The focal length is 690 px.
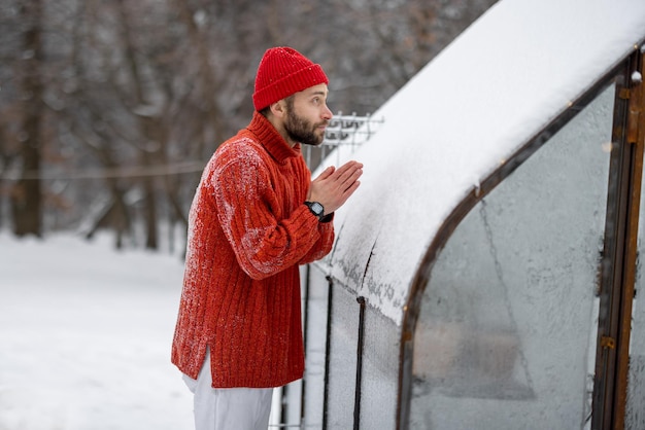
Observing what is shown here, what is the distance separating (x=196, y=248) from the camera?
251cm

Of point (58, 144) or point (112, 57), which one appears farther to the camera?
point (58, 144)

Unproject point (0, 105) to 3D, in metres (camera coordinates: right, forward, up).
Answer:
(-8.91, 19.17, 3.04)

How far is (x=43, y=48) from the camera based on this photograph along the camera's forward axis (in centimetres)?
1858

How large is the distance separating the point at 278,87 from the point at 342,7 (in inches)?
529

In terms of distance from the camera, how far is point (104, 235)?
1225 inches

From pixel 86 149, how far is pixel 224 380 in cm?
2315

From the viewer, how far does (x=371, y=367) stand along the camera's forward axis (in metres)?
2.36

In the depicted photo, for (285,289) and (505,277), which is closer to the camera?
(505,277)

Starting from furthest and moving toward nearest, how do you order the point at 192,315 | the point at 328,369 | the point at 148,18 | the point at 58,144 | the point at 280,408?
the point at 58,144, the point at 148,18, the point at 280,408, the point at 328,369, the point at 192,315

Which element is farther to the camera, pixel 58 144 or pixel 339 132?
pixel 58 144

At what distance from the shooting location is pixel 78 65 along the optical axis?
1908 centimetres

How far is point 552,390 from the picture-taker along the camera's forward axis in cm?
218

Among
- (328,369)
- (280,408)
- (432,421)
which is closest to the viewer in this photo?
(432,421)

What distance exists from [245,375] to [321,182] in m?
0.76

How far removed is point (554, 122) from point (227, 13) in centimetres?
1631

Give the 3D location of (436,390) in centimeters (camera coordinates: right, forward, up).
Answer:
(34, 209, -53)

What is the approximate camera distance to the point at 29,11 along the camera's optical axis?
17.1 meters

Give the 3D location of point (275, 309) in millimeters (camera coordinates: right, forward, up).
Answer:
(-175, 2594, -353)

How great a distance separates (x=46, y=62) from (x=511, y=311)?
18647 mm

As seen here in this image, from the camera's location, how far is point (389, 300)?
6.89 feet

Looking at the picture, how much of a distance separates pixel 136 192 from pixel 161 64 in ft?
33.1

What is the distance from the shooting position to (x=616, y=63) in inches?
81.1
